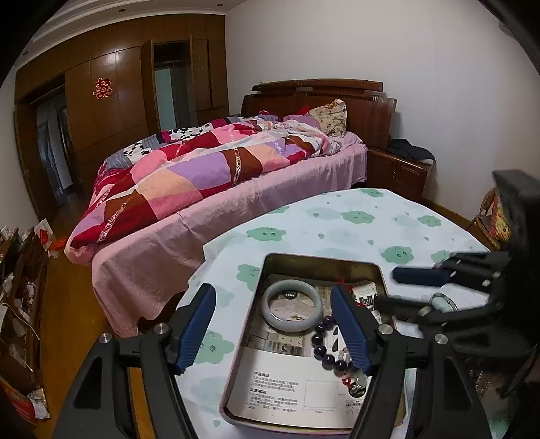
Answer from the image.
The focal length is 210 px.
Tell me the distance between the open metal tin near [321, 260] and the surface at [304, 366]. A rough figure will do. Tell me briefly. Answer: Estimated: 13 centimeters.
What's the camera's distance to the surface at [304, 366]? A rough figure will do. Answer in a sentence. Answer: I'd say 18 centimeters.
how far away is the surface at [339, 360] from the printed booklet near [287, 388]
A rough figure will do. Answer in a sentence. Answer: I get 6 centimeters.
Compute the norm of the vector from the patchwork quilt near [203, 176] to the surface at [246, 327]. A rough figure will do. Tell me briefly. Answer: Somewhere around 75 centimeters.
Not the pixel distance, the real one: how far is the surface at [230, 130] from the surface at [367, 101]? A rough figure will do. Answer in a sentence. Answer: It's about 121 centimeters.
